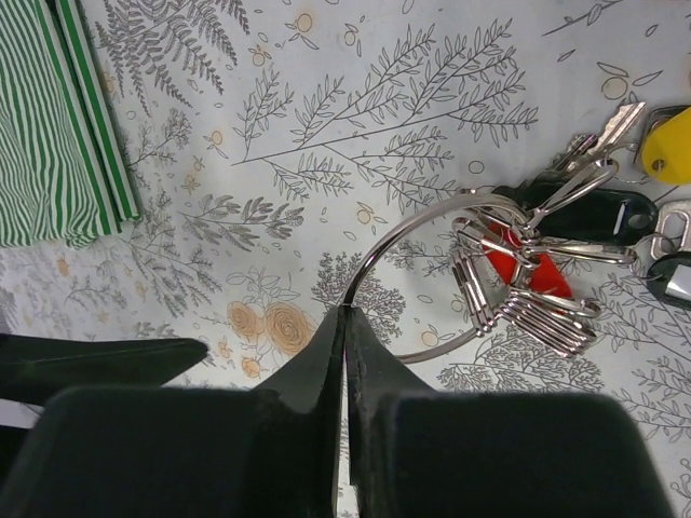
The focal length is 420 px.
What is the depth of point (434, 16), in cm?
16.9
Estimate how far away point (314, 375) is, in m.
0.086
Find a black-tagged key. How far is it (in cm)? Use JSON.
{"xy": [667, 277], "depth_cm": 15.2}
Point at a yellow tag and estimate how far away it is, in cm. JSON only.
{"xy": [665, 155], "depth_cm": 14.1}
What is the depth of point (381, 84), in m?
0.190
